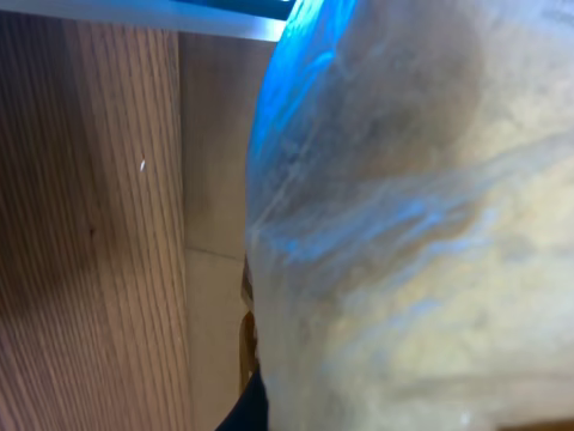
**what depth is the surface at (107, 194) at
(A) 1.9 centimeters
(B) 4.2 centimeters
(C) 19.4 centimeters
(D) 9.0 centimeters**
C

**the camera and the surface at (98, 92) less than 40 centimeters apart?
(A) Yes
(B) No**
A

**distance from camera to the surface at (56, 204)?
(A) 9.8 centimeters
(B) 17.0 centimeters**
B

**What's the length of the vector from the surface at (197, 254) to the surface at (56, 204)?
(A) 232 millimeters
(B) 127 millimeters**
B

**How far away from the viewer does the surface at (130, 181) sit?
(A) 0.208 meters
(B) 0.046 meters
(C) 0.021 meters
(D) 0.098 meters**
A

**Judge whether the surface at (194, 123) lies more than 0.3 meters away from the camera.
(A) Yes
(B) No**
B

